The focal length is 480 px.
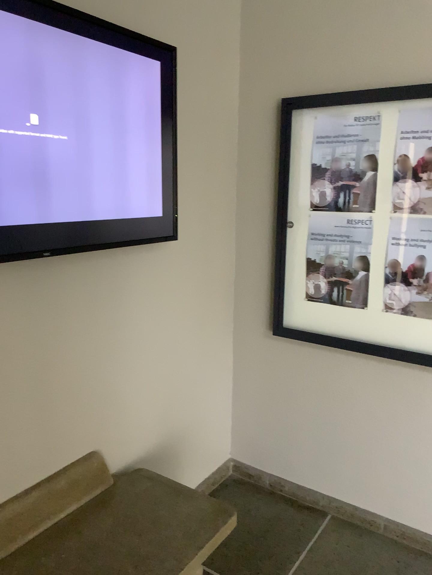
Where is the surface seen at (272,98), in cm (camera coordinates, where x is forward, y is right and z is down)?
(226, 27, -86)

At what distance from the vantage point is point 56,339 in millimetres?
1632

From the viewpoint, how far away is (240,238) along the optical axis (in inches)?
96.0

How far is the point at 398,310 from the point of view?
6.86 feet

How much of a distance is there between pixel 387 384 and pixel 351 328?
29 centimetres

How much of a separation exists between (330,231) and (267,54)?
34.6 inches

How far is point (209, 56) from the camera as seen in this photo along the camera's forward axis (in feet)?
7.08

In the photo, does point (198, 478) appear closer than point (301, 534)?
No

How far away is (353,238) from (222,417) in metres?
1.22

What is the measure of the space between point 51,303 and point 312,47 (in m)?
1.56

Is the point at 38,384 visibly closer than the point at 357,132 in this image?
Yes

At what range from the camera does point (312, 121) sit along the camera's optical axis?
7.10 feet

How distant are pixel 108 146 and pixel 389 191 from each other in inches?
46.1

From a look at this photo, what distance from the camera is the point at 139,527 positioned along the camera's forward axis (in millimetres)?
1617

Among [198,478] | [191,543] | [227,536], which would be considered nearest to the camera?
[191,543]

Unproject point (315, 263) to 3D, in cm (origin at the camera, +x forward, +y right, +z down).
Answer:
(227, 47, -9)

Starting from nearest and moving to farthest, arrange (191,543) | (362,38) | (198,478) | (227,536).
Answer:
(191,543), (362,38), (227,536), (198,478)

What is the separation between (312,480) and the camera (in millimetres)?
2465

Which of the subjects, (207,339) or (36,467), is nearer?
(36,467)

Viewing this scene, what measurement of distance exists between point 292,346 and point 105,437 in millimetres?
1015

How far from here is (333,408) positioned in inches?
92.0

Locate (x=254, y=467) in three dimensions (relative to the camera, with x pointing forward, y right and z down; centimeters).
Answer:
(264, 22, 103)

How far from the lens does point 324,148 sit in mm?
2156
